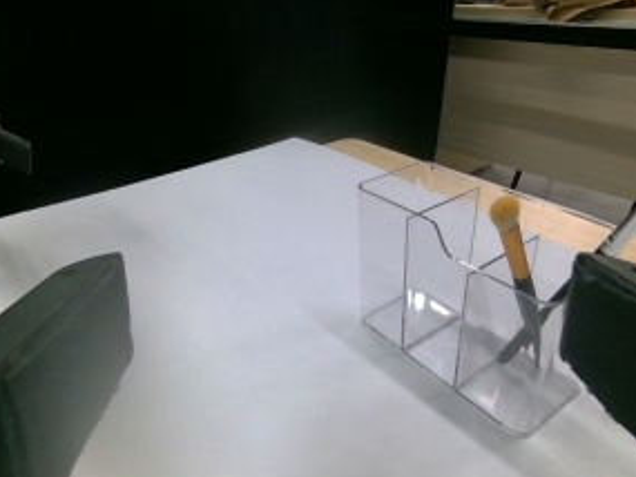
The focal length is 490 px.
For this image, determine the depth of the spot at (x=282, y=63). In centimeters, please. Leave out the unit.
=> 147
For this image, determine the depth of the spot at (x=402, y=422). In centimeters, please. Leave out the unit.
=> 26
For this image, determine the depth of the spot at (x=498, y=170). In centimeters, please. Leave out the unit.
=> 216
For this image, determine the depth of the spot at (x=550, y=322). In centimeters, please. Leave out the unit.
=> 21
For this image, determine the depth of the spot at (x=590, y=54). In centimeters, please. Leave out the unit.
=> 137
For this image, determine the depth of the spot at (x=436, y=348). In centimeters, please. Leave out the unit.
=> 27
